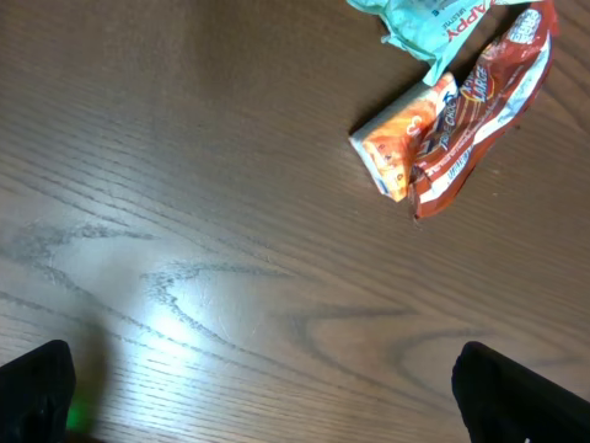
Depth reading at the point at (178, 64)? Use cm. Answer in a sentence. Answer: Seen from the camera, the point at (178, 64) lies at a depth of 24.6 cm.
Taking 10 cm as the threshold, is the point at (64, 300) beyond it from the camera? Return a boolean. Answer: true
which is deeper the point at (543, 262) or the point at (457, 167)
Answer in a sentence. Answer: Comparing how far the point at (543, 262) and the point at (457, 167) are from the camera, the farther is the point at (543, 262).
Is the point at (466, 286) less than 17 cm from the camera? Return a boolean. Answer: false
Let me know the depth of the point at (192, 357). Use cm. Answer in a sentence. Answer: The point at (192, 357) has a depth from the camera of 31.0 cm.
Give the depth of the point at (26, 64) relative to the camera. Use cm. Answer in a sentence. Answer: The distance between the lens and the point at (26, 64) is 22.5 cm.
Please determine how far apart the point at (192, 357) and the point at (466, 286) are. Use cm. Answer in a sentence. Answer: In the real scene, the point at (192, 357) and the point at (466, 286) are separated by 23.5 cm, point to point.
